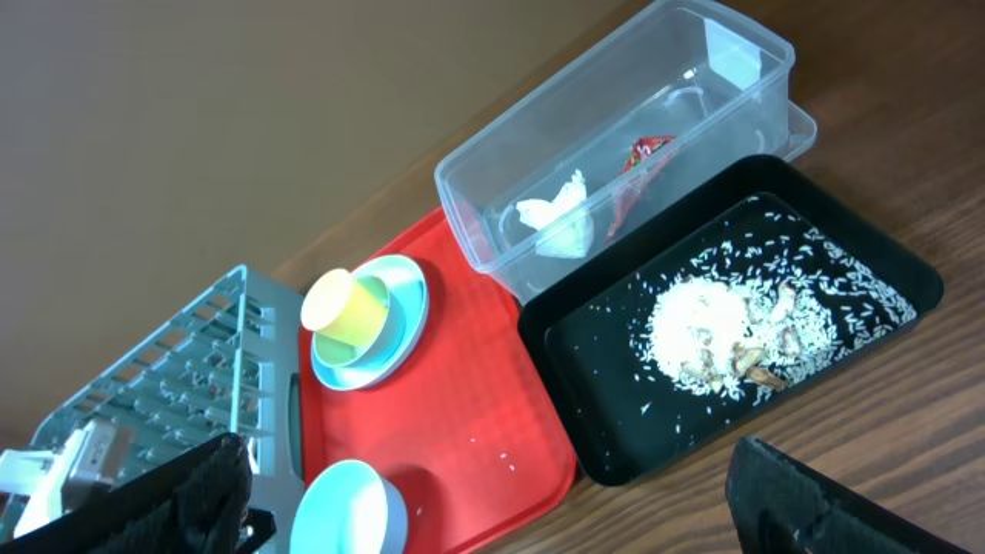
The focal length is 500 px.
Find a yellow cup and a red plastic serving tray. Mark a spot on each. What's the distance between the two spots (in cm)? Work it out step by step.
Yellow cup: pixel (343, 313), depth ≈ 53.3 cm
Red plastic serving tray: pixel (453, 428), depth ≈ 49.0 cm
Offset across the image ≈ 16.2 cm
Depth offset = 53.3 - 49.0 = 4.3 cm
Total distance = √(offset across the image² + depth offset²) = √(16.2² + 4.3²) = 16.8 cm
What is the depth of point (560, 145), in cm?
57.9
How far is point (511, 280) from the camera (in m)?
0.473
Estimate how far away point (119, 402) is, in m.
0.752
